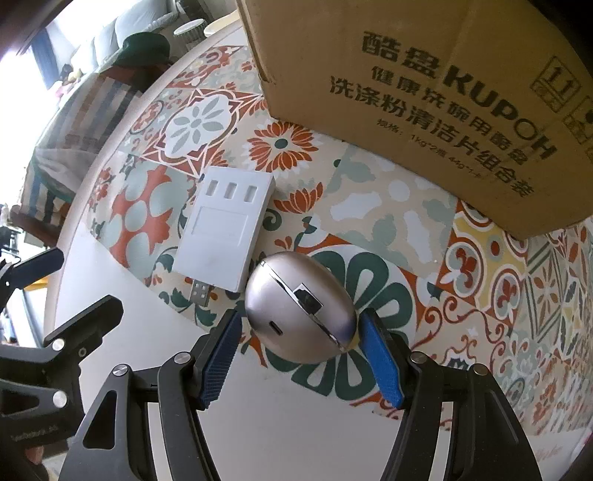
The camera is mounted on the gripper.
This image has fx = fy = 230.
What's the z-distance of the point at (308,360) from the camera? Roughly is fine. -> The distance between the lens and the point at (308,360) is 107 millimetres.
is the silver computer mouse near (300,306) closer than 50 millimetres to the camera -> No.
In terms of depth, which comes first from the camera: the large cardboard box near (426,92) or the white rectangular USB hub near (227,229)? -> For the large cardboard box near (426,92) versus the white rectangular USB hub near (227,229), closer to the camera is the large cardboard box.
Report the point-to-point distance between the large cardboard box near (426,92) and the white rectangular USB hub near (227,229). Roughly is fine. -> In the real scene, the large cardboard box near (426,92) and the white rectangular USB hub near (227,229) are separated by 130 millimetres, point to point.
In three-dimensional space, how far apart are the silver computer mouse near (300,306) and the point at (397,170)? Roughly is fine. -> Straight-line distance, the silver computer mouse near (300,306) to the point at (397,170): 116 millimetres.
